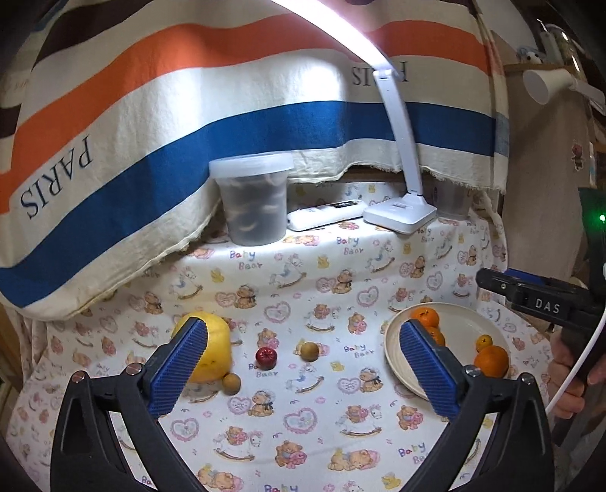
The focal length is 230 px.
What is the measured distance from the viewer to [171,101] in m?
0.170

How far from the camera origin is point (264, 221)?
0.272 metres

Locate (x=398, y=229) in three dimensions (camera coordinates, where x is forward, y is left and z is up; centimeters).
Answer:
(29.8, -13.2, 3.2)

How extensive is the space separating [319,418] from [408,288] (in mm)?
238

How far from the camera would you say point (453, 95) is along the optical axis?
21.5 cm

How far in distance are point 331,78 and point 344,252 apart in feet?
0.764

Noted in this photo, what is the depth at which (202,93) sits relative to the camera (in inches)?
8.28

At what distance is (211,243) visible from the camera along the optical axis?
0.282m

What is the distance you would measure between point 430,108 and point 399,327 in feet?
1.058

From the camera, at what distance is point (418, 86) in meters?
0.234

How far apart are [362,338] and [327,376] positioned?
88 millimetres

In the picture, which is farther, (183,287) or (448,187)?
(448,187)

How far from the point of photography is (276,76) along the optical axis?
0.778ft

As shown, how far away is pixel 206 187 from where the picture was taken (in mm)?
255

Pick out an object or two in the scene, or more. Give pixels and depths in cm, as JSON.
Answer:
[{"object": "small red fruit", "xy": [266, 358], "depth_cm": 27.0}, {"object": "white remote", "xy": [325, 213], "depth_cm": 33.0}, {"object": "white desk lamp", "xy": [399, 213], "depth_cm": 31.0}, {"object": "plate", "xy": [458, 325], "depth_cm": 29.6}, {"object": "lidded plastic tub", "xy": [252, 200], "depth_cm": 25.6}, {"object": "big yellow fruit", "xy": [219, 349], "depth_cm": 22.8}]

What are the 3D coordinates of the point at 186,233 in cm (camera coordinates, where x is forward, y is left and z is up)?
(23.8, 13.0, 2.1)

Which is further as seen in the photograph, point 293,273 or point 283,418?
point 293,273

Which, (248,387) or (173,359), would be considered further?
(248,387)
